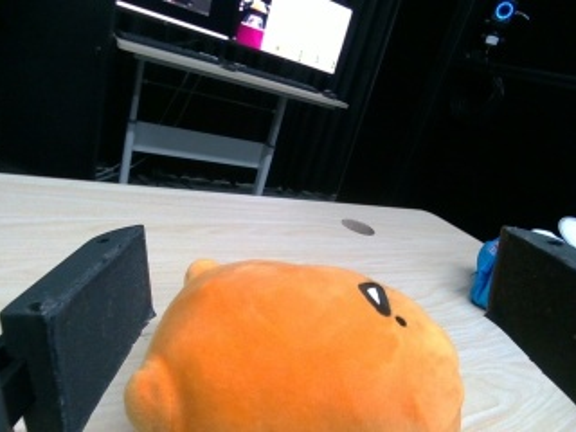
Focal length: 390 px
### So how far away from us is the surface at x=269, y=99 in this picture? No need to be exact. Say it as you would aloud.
two hundred thirteen centimetres

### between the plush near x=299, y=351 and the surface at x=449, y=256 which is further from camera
the surface at x=449, y=256

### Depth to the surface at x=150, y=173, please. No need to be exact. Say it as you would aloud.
two hundred sixteen centimetres

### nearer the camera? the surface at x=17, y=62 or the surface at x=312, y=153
the surface at x=17, y=62

